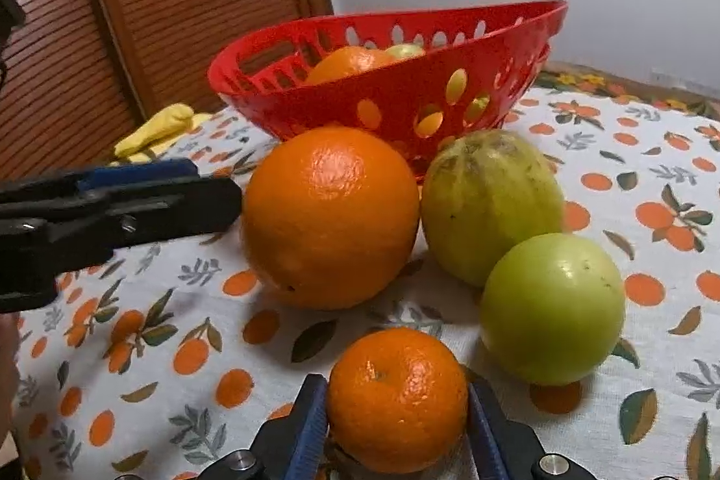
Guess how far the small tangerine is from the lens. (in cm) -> Roughly 10.5 centimeters.
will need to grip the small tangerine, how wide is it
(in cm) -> Roughly 4.1 centimeters.
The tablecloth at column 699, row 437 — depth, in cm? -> Roughly 10.7 centimeters.
